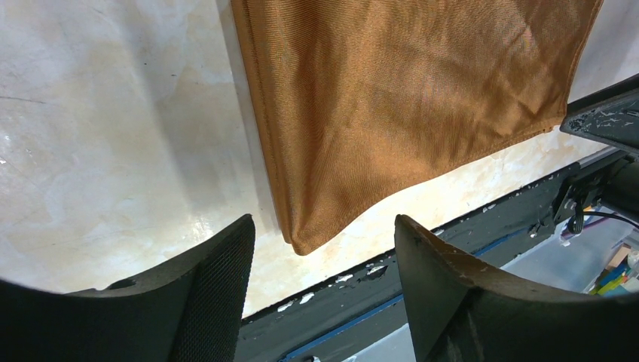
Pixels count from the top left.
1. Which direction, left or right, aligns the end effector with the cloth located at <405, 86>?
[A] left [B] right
B
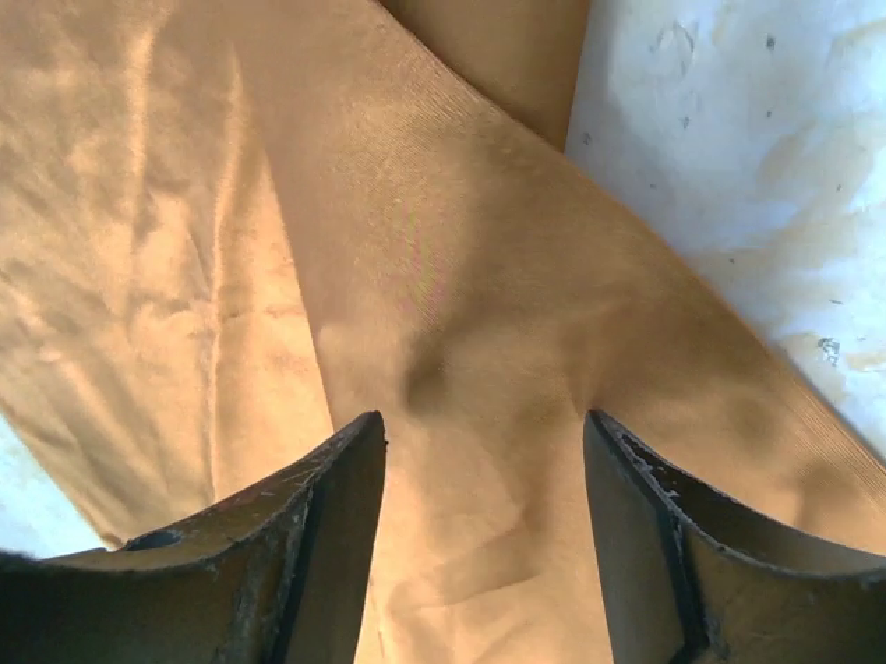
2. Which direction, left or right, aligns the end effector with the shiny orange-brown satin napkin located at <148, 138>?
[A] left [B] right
A
